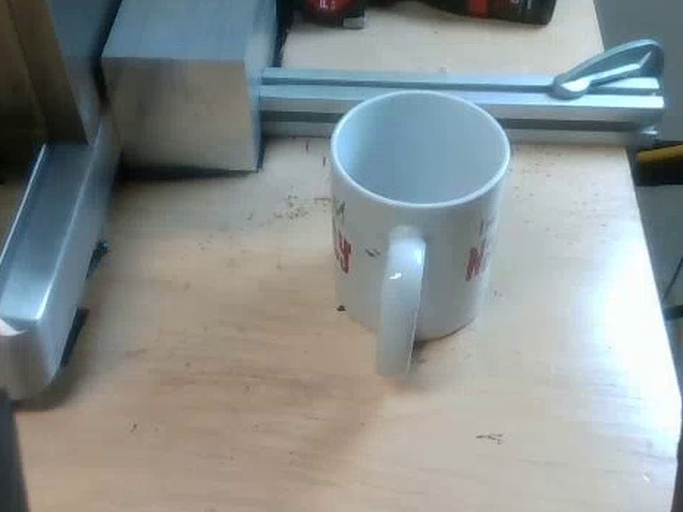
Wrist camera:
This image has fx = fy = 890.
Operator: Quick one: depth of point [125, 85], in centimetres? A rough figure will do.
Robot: 49
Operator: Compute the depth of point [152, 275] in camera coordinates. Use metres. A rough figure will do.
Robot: 0.49
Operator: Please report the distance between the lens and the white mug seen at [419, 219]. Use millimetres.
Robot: 386
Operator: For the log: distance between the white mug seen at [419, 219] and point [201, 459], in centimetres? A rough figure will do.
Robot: 15
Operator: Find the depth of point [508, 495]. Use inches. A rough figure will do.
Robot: 16
